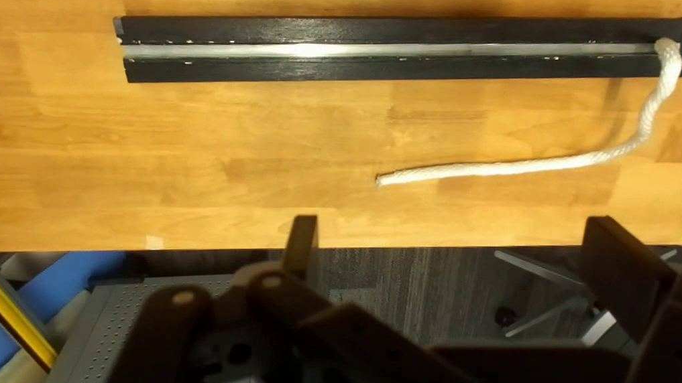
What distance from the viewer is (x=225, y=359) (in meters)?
0.114

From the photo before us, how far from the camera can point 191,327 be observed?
0.326 ft

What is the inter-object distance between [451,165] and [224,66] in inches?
12.82

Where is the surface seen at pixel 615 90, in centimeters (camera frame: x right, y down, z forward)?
(36.5, -13.5, 63.6)

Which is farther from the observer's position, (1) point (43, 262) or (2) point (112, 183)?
(1) point (43, 262)

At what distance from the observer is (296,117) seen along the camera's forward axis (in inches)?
24.54

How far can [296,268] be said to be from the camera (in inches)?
4.98

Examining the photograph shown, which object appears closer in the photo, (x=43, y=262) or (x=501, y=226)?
(x=501, y=226)

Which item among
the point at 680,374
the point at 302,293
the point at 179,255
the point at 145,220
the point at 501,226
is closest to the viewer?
the point at 680,374

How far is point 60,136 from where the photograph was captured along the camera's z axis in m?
0.613

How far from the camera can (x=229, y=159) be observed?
64.5cm

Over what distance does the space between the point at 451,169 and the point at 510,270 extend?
1.201 m

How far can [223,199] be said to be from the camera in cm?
67.5

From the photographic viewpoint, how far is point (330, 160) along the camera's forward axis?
0.657m

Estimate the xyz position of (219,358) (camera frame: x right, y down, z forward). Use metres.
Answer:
(-0.027, 0.038, 0.113)

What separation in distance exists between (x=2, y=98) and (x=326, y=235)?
43.0cm

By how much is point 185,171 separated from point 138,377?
0.589m

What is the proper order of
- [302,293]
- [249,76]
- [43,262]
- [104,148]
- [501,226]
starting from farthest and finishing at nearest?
1. [43,262]
2. [501,226]
3. [104,148]
4. [249,76]
5. [302,293]

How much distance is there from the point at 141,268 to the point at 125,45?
4.014 ft

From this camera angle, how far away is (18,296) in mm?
1147

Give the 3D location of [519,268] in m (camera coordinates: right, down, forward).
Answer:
(0.635, 0.273, 1.731)

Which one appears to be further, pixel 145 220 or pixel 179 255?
pixel 179 255

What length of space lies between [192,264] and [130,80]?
45.86 inches
